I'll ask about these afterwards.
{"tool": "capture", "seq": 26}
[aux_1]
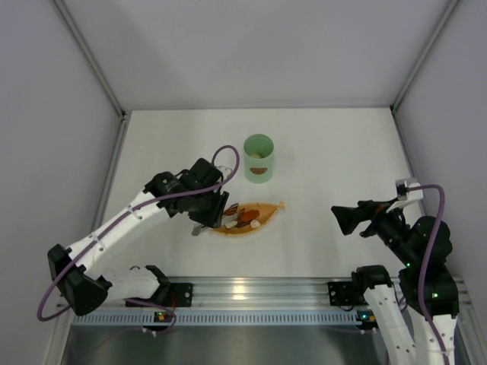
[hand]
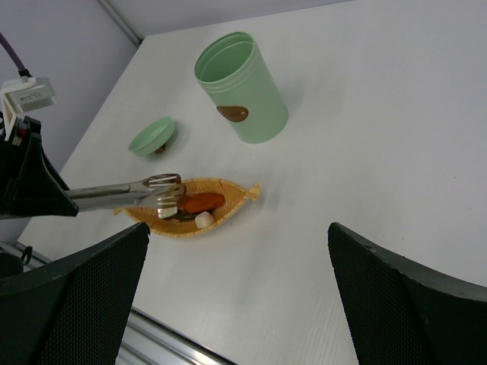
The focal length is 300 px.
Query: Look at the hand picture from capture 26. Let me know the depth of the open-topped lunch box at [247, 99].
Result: 455 millimeters
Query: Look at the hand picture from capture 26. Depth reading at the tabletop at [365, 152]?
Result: 446 millimeters
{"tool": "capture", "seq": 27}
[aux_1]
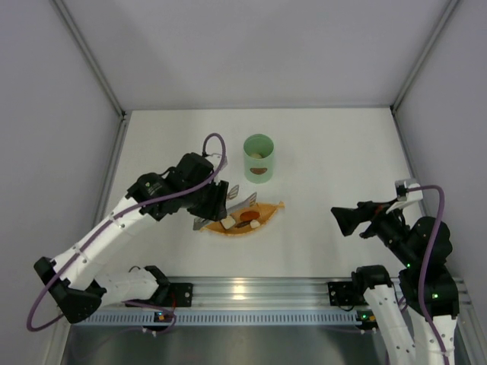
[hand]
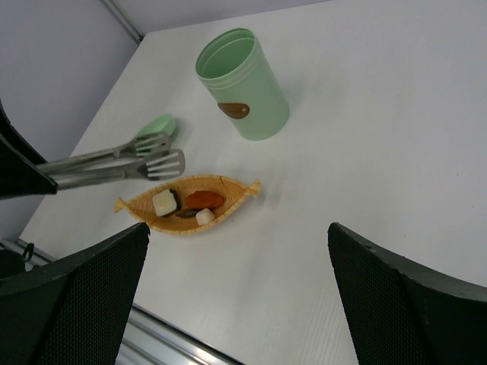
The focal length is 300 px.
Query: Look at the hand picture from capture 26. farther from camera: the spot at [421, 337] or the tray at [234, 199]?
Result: the tray at [234, 199]
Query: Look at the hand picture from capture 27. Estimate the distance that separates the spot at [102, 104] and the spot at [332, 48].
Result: 650 millimeters
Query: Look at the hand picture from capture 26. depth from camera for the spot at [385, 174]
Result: 417 millimeters
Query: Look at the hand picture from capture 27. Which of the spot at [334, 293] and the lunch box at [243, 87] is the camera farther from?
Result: the lunch box at [243, 87]
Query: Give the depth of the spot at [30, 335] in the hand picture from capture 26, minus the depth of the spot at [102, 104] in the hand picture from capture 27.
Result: -793 millimeters
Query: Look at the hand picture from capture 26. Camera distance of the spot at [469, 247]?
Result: 337 millimeters
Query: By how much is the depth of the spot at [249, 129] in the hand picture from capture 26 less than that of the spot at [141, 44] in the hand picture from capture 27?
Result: 420 millimeters
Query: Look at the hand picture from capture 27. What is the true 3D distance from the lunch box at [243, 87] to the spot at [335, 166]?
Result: 182 millimeters
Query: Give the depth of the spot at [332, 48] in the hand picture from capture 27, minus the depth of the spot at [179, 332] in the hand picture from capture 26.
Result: 127 millimeters
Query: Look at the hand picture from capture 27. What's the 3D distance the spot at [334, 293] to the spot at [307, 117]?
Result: 294 millimeters
